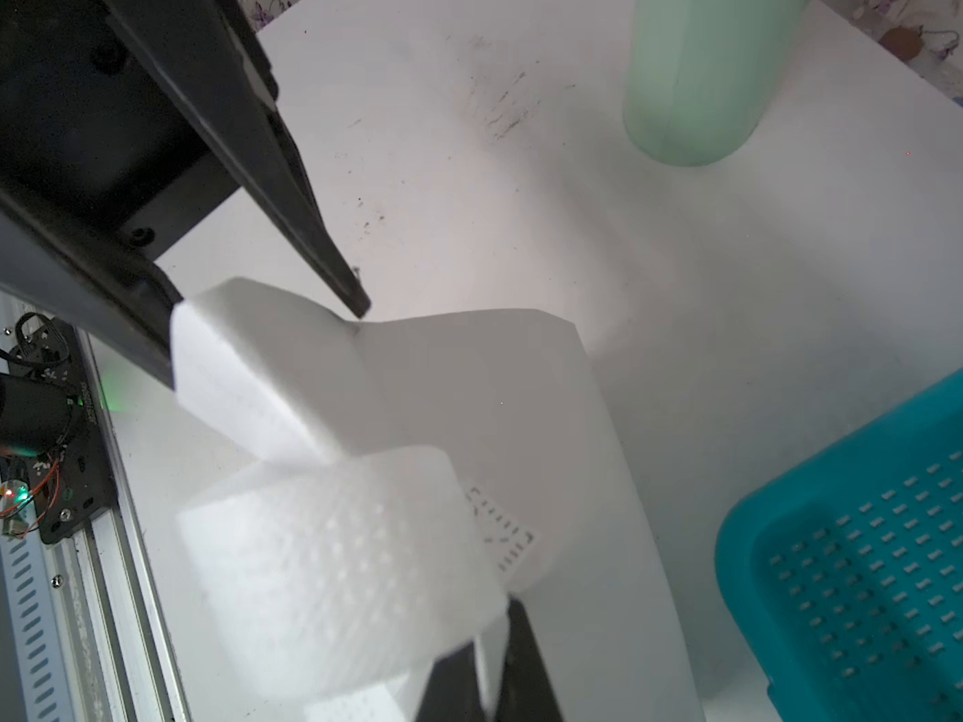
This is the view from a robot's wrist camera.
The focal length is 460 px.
The TCP must translate sideways to align with the blue basket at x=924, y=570, by 25.8 centimetres to the right.
Moving straight along its axis, the tool tip reaches the level of the blue basket after 12.9 centimetres.
